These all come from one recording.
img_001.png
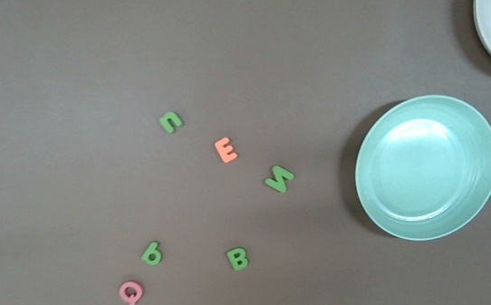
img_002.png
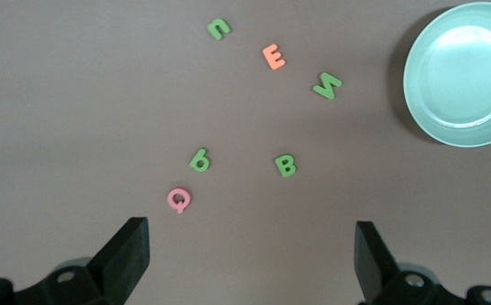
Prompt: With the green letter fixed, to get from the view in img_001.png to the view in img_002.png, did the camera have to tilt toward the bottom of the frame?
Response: yes

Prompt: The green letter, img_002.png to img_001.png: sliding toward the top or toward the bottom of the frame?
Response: toward the bottom

